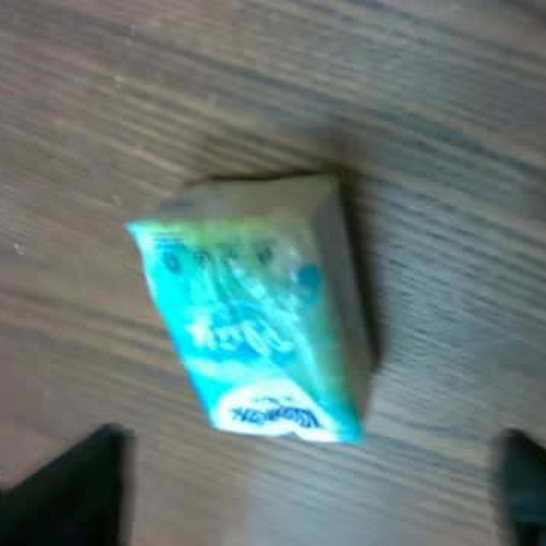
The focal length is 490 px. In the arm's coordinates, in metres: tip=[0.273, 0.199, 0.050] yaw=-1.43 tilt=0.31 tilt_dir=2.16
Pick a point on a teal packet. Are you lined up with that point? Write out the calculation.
Teal packet: pixel (243, 243)
Where the gripper would land: (380, 289)
Gap right in the image ≈ -0.028 m
Gap up in the image ≈ 0.026 m
Image right, in the arm's axes = (cos(yaw), sin(yaw)) = (cos(-1.43), sin(-1.43)) = (0.140, -0.990)
Image up, in the arm's axes = (-sin(yaw), cos(yaw)) = (0.990, 0.140)
Move = gap right × image right + gap up × image up = -0.028 × (0.140, -0.990) + 0.026 × (0.990, 0.140) = (0.022, 0.031) m
Target = tip + move = (0.273, 0.199) + (0.022, 0.031) = (0.295, 0.230) m
Length of the move = √(0.022² + 0.031²) = 0.038 m
Lined up (within 0.02 m)? 0.038 ≥ 0.02, so no
